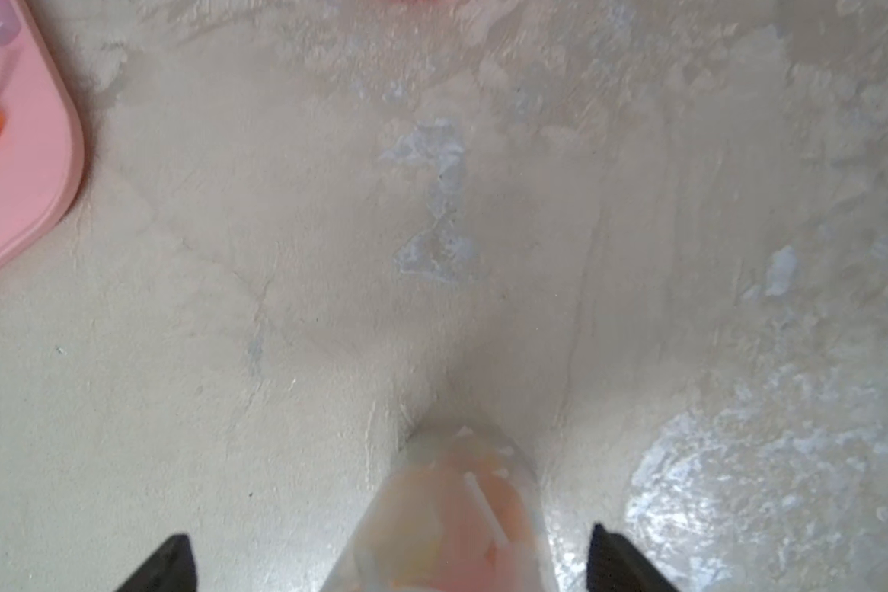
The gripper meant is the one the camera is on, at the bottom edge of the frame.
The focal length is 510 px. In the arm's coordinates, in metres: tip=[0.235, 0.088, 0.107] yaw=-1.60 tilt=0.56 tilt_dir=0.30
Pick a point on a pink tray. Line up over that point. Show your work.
Pink tray: pixel (0, 197)
Where the gripper would land: (398, 573)
Error right in the picture ~ -0.197 m
Error up in the picture ~ 0.091 m
Picture right, in the arm's axes = (cos(yaw), sin(yaw)) = (cos(-1.60), sin(-1.60)) = (-0.029, -1.000)
Picture up, in the arm's axes = (-sin(yaw), cos(yaw)) = (1.000, -0.029)
Move = error right * picture right + error up * picture up = -0.197 * (-0.029, -1.000) + 0.091 * (1.000, -0.029) = (0.097, 0.194) m
New position = tip + move = (0.235, 0.088) + (0.097, 0.194) = (0.332, 0.282) m
Distance to move = sqrt(0.097**2 + 0.194**2) = 0.217 m
Lined up already (within 0.02 m)? 0.217 >= 0.02, so no
